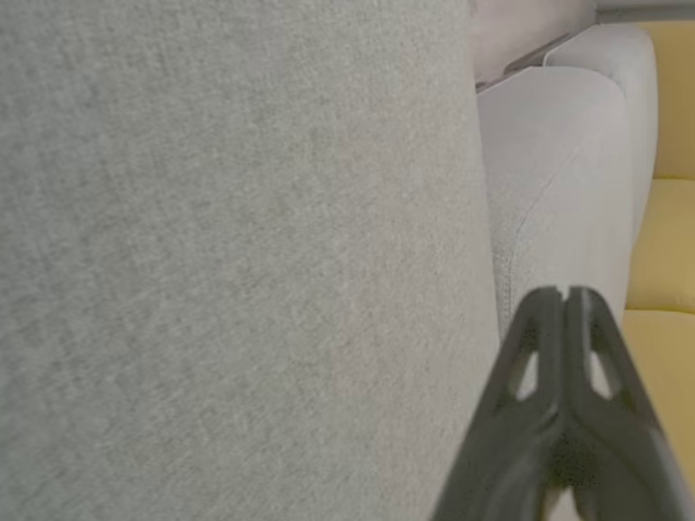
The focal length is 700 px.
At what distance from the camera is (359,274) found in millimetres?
235

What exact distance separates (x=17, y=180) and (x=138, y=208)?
0.083 ft

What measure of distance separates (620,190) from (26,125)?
1.19m

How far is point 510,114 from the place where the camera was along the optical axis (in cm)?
98.0

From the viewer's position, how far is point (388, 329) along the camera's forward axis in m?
0.25

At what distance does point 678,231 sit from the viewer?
6.728 ft

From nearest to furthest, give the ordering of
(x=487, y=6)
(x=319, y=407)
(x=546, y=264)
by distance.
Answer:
(x=319, y=407), (x=546, y=264), (x=487, y=6)

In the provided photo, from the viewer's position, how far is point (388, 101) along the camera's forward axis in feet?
0.83

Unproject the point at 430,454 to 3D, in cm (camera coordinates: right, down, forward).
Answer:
(3.4, 8.1, 29.4)

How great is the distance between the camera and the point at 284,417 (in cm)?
20.0

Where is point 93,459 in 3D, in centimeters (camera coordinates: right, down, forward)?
(-4.6, 3.7, 14.9)

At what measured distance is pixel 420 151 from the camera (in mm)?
281

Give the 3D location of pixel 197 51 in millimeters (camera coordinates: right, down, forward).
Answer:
(-32, -46, 168)

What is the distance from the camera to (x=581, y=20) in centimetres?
283.9

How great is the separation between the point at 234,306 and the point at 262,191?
0.099ft

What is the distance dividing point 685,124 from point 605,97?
148.8cm

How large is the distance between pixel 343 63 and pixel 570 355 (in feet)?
0.53

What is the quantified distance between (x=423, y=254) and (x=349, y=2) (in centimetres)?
10.1

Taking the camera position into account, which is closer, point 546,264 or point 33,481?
point 33,481

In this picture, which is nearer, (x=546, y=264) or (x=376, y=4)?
(x=376, y=4)

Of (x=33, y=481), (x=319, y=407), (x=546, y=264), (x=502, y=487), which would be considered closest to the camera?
(x=502, y=487)

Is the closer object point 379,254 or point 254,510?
point 254,510

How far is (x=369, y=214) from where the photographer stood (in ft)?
0.79
